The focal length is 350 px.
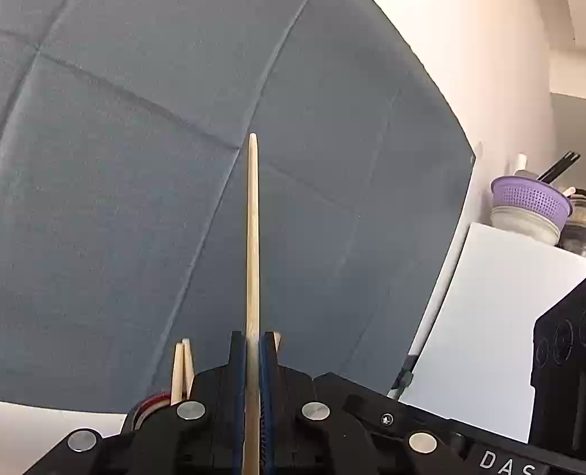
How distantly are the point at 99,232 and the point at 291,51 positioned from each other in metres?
0.268

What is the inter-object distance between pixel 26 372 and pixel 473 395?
0.828m

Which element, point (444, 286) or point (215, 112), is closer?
point (215, 112)

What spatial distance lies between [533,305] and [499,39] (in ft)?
2.462

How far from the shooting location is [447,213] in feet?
2.287

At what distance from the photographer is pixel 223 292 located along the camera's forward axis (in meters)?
0.355

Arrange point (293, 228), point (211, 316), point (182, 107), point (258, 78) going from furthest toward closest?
point (293, 228), point (211, 316), point (258, 78), point (182, 107)

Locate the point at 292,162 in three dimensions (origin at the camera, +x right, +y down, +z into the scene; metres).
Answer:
(0.001, -0.082, 0.377)

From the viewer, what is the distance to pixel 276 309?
0.413 metres

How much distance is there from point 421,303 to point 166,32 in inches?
26.83

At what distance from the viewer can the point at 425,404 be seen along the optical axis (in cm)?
73.8

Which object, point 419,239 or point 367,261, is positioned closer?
point 367,261

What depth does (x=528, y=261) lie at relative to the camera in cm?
67.1

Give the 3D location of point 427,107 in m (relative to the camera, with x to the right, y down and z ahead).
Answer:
(0.240, -0.228, 0.551)

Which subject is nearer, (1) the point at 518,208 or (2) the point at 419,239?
(2) the point at 419,239

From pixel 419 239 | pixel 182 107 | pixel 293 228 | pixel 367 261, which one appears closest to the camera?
pixel 182 107

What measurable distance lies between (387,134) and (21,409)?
0.569 m

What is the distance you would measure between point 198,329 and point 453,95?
63.7cm

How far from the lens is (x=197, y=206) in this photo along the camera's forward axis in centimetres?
31.2

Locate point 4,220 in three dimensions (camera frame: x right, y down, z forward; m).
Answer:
(-0.216, -0.017, 0.198)

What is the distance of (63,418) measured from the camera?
0.260m

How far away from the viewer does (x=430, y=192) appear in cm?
61.8

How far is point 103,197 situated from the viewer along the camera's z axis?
251 millimetres
